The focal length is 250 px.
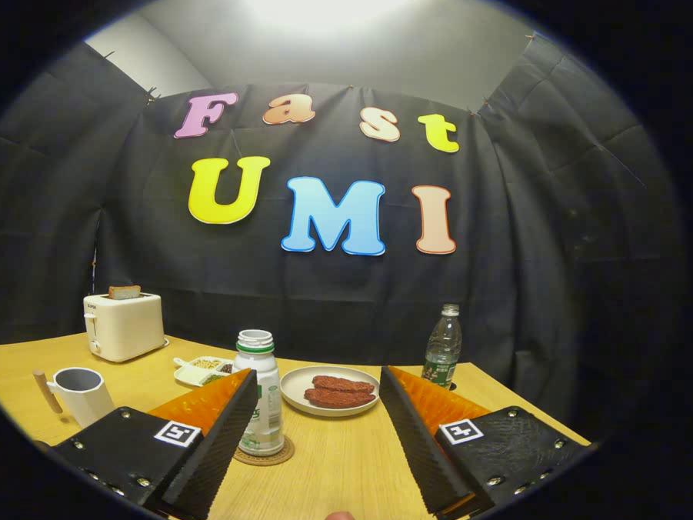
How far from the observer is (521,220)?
81.7cm

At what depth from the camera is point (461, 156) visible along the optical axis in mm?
966

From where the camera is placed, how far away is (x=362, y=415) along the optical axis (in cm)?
35.7

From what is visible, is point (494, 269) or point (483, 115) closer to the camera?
point (494, 269)

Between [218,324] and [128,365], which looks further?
[218,324]

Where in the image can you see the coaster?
[264, 455]

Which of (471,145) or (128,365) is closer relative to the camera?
(128,365)

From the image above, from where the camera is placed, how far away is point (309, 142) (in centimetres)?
92.0

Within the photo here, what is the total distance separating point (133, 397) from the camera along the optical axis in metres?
0.255

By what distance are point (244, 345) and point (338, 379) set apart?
0.333 m

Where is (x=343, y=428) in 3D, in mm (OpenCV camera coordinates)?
(3, 301, 313)

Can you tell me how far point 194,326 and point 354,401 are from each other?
0.688 m

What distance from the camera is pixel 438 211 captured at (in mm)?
905

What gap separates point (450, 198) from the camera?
3.029ft

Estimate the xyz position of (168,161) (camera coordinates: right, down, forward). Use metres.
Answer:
(-0.806, -0.543, 0.870)

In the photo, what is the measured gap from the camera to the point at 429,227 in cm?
88.9

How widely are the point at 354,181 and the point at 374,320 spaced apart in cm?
57.7

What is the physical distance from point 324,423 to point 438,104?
1537 mm

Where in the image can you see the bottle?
(265, 395)
